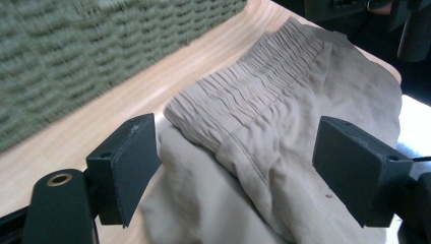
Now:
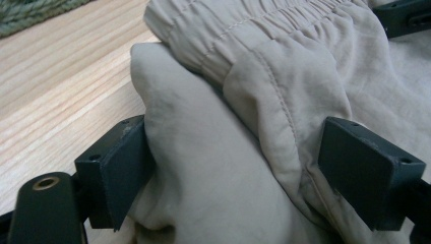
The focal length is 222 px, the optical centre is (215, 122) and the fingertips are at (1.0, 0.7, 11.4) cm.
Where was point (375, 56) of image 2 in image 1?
[310, 124]
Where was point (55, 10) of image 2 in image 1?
[91, 95]
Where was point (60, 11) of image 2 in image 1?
[94, 96]
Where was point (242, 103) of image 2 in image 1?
[228, 163]
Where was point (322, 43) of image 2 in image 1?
[273, 122]
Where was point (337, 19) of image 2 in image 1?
[285, 100]
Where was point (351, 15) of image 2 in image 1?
[294, 95]
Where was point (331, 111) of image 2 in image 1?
[281, 166]
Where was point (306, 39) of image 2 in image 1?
[262, 122]
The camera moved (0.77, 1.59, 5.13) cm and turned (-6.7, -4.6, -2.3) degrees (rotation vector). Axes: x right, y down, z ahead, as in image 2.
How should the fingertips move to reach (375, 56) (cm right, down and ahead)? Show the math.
In image 1: (310, 124)
Lens distortion: small
With the camera's turn undone = (310, 124) rotated by (6.7, 4.6, 2.3) degrees = (333, 102)
Parallax in y = 102 - 56 = 46 px
Pixels from centre = 102 - 122 = -20 px
Depth = (focal length × move down - pixels from centre × move ahead) / parallax = (222 × 1.59 - (-20) × 5.13) / 46 = (352.98 - (-102.6)) / 46 = 455.58 / 46 = 9.9 cm
Right of the camera = (x - centre x) × depth / focal length = (375 - 215) × 9.9 / 222 = 7.1 cm
Down from the camera = (y - centre y) × depth / focal length = (56 - 122) × 9.9 / 222 = -2.9 cm
Offset = (right, down, depth) - fingertips = (7.1, -2.9, 9.9) - (1.0, 0.7, 11.4) = (6.1, -3.6, -1.5) cm
Between the fingers? no
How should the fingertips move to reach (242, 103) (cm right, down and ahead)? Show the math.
In image 1: (228, 163)
Lens distortion: small
With the camera's turn undone = (228, 163) rotated by (6.7, 4.6, 2.3) degrees = (245, 138)
Parallax in y = 138 - 103 = 35 px
Pixels from centre = 138 - 122 = 16 px
Depth = (focal length × move down - pixels from centre × move ahead) / parallax = (222 × 1.59 - 16 × 5.13) / 35 = (352.98 - 82.08) / 35 = 270.9 / 35 = 7.7 cm
Right of the camera = (x - centre x) × depth / focal length = (242 - 215) × 7.7 / 222 = 0.9 cm
Down from the camera = (y - centre y) × depth / focal length = (103 - 122) × 7.7 / 222 = -0.7 cm
Offset = (right, down, depth) - fingertips = (0.9, -0.7, 7.7) - (1.0, 0.7, 11.4) = (-0.1, -1.4, -3.7) cm
Between the fingers? no
